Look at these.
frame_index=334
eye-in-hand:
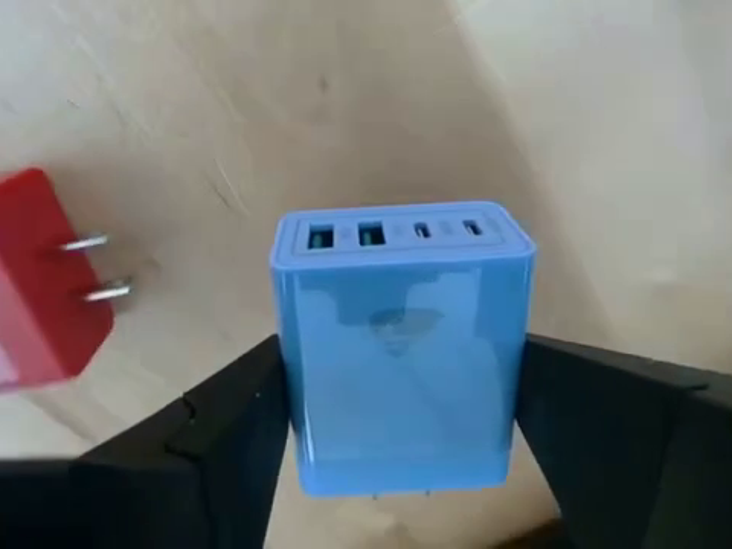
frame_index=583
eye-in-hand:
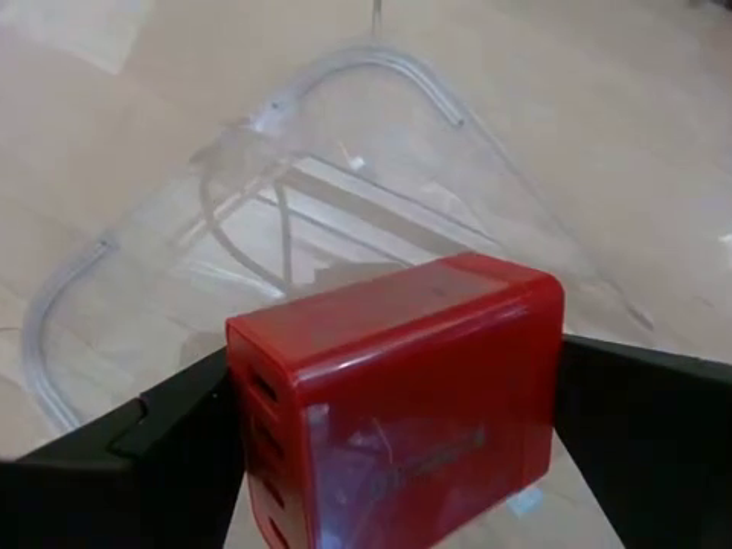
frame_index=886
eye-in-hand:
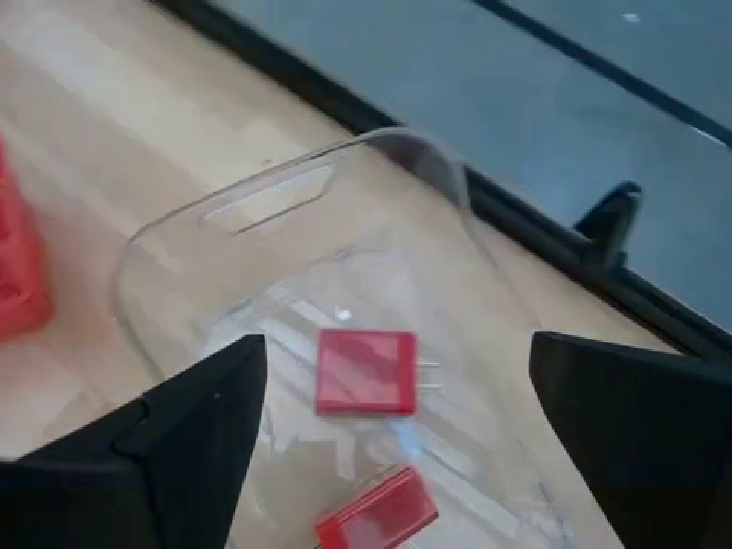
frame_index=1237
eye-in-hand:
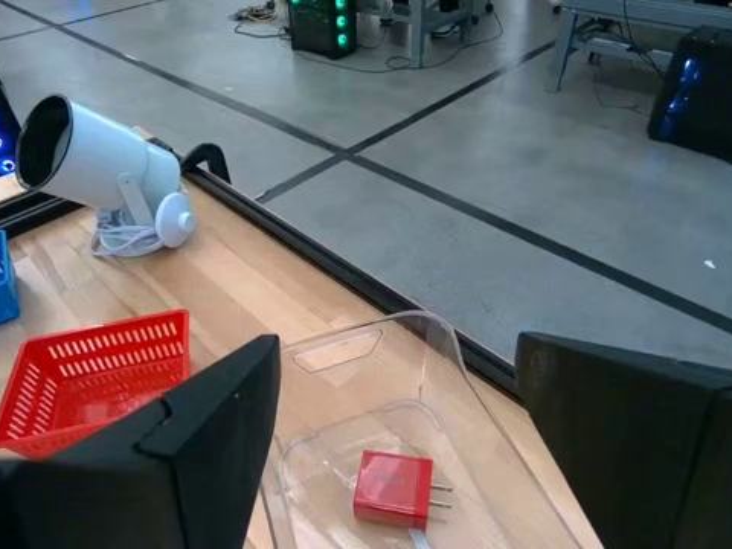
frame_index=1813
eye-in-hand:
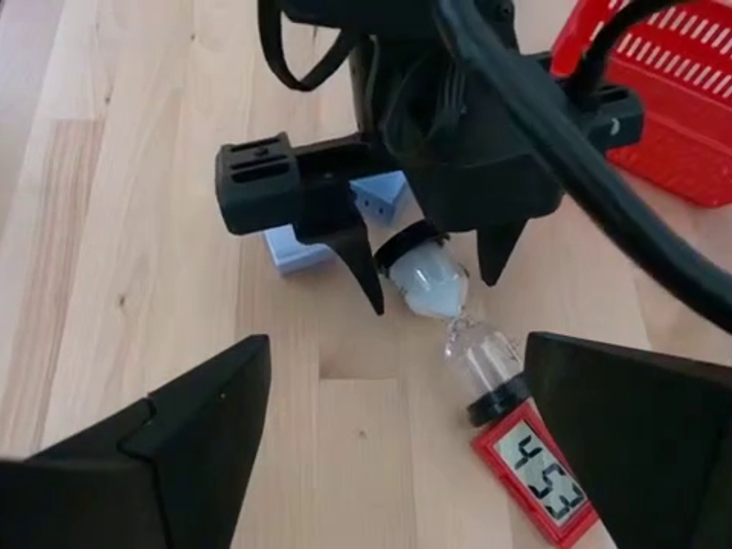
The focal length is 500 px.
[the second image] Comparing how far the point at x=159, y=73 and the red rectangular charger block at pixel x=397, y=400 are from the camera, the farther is the point at x=159, y=73.
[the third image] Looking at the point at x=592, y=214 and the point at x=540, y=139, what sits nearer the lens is the point at x=592, y=214.
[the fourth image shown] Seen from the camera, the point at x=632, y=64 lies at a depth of 331.2cm.
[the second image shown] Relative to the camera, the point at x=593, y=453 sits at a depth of 8.7cm.
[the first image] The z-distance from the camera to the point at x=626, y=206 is 13.2cm.
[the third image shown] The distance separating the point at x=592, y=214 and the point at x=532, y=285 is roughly 6.7cm.
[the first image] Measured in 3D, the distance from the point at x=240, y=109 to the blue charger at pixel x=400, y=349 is 6.7cm.
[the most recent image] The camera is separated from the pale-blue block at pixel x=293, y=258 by 27.7cm.
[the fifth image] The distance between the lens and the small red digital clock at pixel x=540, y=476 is 24.6cm.
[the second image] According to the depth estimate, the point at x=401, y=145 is 14.6cm from the camera.
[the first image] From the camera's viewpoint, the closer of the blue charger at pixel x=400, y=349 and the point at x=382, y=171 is the blue charger at pixel x=400, y=349.
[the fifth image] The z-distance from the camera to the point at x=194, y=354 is 26.8cm.
